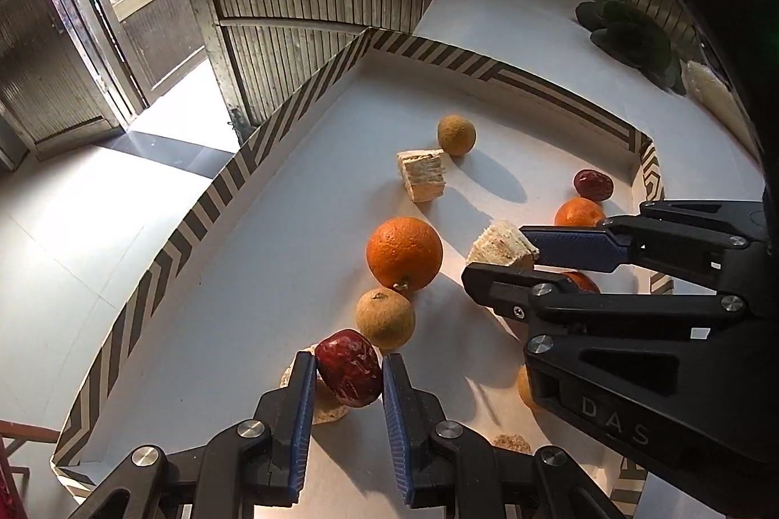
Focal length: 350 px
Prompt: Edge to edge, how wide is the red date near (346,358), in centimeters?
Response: 2.0 cm

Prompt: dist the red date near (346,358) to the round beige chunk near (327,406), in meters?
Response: 0.023 m

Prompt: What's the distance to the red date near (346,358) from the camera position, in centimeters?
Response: 11.6 cm

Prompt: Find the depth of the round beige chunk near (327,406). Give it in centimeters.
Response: 12.3 cm

